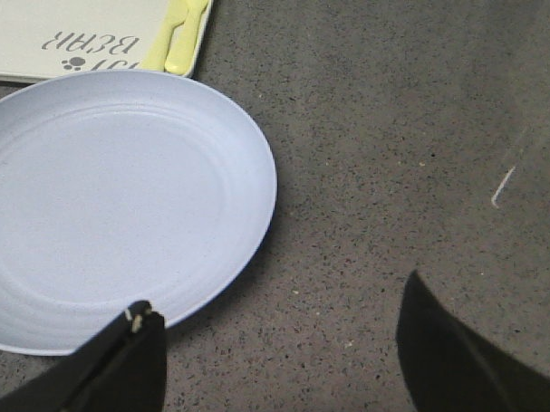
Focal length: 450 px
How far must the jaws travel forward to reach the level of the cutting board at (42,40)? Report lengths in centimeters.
34 centimeters more.
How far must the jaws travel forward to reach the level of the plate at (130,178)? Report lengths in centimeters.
21 centimeters more.
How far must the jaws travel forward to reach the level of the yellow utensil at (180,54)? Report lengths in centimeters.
32 centimeters more.
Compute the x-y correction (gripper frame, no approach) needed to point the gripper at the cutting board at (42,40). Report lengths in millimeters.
It's 216 millimeters left and 69 millimeters up.
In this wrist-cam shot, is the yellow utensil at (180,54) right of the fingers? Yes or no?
No
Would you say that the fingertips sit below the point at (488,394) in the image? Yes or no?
No.
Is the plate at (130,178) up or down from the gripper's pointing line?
Move the gripper down.
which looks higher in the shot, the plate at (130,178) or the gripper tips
In the shot, the plate at (130,178) appears higher than the gripper tips.
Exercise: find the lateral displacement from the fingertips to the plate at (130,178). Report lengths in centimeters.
Close to 10 centimeters left.
